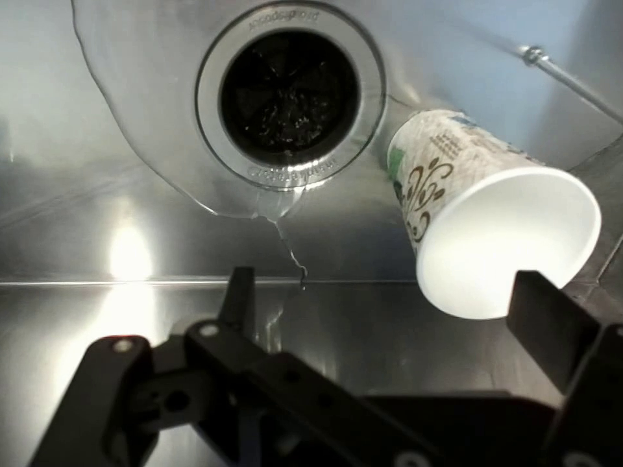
(1) How far is the spot at pixel 195,198 from where the picture was taken? No need to be exact.
Solution: Roughly 321 millimetres.
(2) The spot at pixel 135,94 or the spot at pixel 408,320: which one is nearer the camera?
Solution: The spot at pixel 135,94.
(3) how about the spot at pixel 492,206, is it farther than 100 millimetres from the camera
Solution: Yep.
(4) depth of the spot at pixel 172,313
No need to be exact.
Solution: Roughly 336 millimetres.
(5) Guess how far the spot at pixel 161,305 is from the lens. No need to be exact.
Solution: Roughly 339 millimetres.
